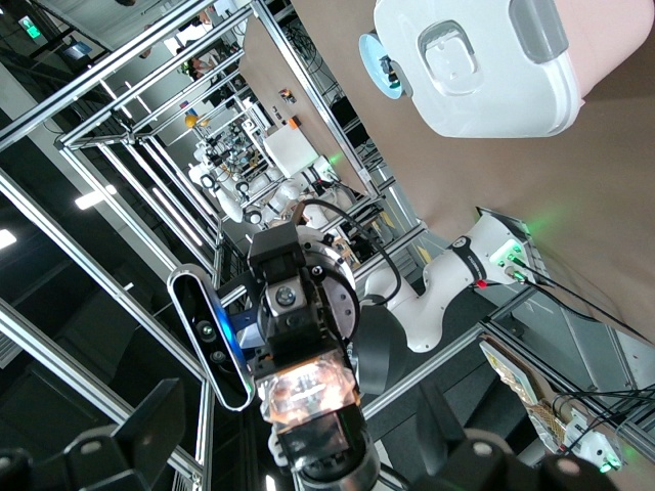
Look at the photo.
From the lens, pixel (354, 68) is about 1268 mm away.
Weighing pixel (556, 401) against pixel (249, 299) for camera distance, the nearer is pixel (249, 299).
Measured point to point, pixel (249, 299) and pixel (556, 401) are 1629 mm apart.
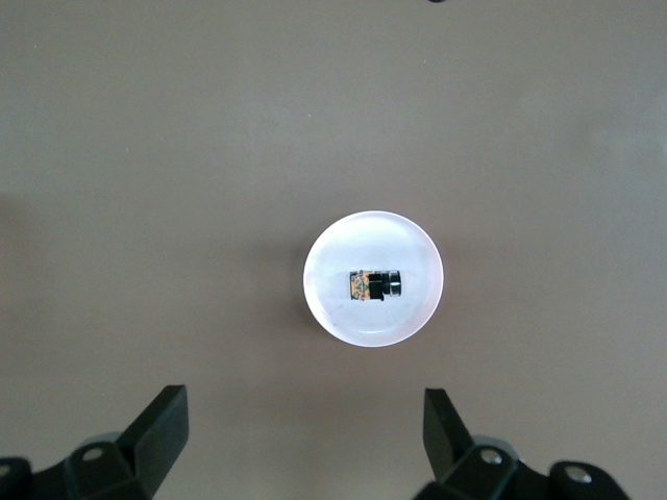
From the lens, pixel (150, 57) is about 505 mm away.
Measured point to point, pixel (150, 57) and pixel (163, 175) are 147 mm apart.
